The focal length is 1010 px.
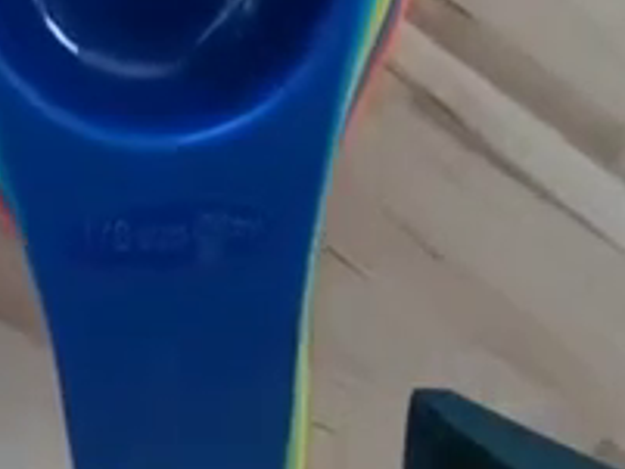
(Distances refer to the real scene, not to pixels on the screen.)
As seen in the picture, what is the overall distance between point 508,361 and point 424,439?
0.13 m

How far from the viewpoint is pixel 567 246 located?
0.748ft

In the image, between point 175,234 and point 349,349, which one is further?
point 349,349

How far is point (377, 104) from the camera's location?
21.3 centimetres

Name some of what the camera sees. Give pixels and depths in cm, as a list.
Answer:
- blue handle (153, 383): 14.7 cm

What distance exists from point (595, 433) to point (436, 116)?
0.08 meters

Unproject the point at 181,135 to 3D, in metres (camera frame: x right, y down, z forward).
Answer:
(-0.018, -0.013, 0.135)

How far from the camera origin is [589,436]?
0.24 m

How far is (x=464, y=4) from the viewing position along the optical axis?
8.39 inches

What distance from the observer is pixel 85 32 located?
0.457ft

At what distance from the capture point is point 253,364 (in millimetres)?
149

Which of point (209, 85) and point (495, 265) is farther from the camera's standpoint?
point (495, 265)

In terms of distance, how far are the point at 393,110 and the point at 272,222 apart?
0.08 metres

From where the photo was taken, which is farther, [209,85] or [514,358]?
[514,358]

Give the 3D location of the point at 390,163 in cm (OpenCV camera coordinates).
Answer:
(1.5, -1.5, 21.6)

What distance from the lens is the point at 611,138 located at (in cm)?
22.5

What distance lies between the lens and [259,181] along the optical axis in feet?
0.46

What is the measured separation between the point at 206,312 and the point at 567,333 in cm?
11.1
